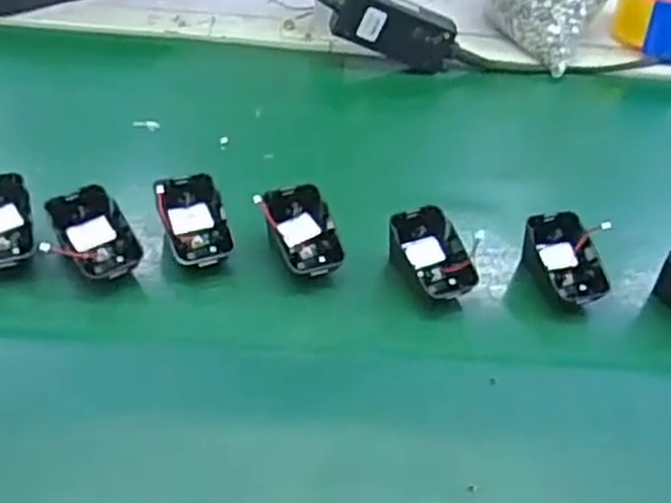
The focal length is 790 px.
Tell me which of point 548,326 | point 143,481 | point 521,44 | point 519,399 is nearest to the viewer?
point 143,481

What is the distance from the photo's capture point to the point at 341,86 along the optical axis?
2.594ft

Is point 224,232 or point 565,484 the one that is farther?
point 224,232

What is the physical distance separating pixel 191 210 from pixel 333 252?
0.345ft

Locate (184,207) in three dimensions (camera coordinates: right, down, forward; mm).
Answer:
(-107, -31, 556)

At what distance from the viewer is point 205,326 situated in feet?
1.668

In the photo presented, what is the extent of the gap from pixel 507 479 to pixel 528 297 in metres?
0.167

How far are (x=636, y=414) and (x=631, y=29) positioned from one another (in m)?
0.519

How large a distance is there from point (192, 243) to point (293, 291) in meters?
0.078

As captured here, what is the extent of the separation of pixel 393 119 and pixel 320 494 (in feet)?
1.492

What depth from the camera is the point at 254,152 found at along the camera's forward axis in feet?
2.140

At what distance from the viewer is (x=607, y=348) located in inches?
21.03

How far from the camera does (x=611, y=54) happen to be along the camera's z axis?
2.775 ft

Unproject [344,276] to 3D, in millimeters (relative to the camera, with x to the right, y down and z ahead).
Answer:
(6, 18, 553)

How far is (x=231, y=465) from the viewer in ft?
1.431

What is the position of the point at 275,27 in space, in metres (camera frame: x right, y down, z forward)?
(-0.063, -0.232, 0.810)

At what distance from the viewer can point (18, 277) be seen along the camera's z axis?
20.85 inches

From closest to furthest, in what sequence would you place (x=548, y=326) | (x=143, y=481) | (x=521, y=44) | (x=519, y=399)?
1. (x=143, y=481)
2. (x=519, y=399)
3. (x=548, y=326)
4. (x=521, y=44)

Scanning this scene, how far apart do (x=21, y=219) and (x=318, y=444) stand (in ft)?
0.859

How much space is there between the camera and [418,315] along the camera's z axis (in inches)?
21.01

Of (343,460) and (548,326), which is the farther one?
(548,326)

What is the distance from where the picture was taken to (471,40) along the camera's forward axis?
864 mm
